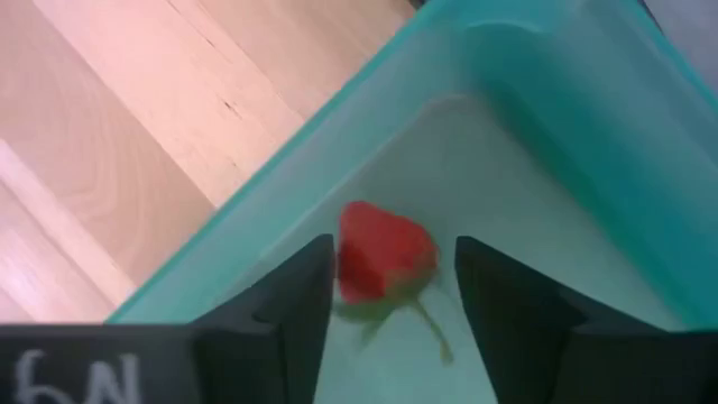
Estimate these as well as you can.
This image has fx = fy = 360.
Operator: What distance is the spot at pixel (123, 82) from the camera at? I need it in centimetres.
Robot: 14
Operator: Let me know the depth of the spot at pixel (512, 251). I need it in centimetres.
Robot: 12
Operator: What's the distance between the spot at pixel (46, 113) and the spot at pixel (396, 141)? I need it in centimetres.
Robot: 14
